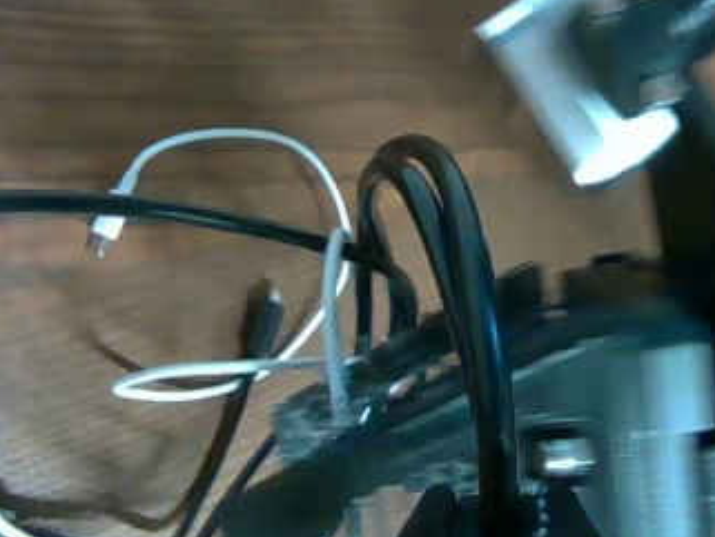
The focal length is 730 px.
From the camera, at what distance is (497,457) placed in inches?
3.56

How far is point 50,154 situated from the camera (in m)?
0.275

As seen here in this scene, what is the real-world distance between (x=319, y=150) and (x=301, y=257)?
0.165 feet

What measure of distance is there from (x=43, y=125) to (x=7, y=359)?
81 mm

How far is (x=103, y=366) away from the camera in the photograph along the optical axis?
278mm

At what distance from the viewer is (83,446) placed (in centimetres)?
27.2

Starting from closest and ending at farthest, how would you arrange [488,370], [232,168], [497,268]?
1. [488,370]
2. [232,168]
3. [497,268]

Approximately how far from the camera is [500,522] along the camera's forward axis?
8.7cm

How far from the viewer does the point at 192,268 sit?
0.984ft

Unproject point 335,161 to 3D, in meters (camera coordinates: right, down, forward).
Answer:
(-0.009, -0.049, 0.341)

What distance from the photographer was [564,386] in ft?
0.354

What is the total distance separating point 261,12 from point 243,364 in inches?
5.96

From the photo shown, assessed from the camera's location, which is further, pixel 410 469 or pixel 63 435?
pixel 63 435

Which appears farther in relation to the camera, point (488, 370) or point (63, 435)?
point (63, 435)

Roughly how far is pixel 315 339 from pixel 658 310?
8.94 inches

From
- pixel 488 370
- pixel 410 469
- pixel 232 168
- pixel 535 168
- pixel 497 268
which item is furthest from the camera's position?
pixel 535 168

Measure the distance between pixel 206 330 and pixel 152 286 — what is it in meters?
0.027

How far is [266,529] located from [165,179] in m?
0.192

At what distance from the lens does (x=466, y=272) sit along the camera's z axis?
98 millimetres

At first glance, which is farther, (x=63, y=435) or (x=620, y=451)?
(x=63, y=435)

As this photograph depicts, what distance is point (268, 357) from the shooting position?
0.311 metres

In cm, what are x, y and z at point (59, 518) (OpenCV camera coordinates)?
(-9.8, 8.4, 26.5)

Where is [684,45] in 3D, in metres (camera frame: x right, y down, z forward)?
(0.059, -0.041, 0.123)
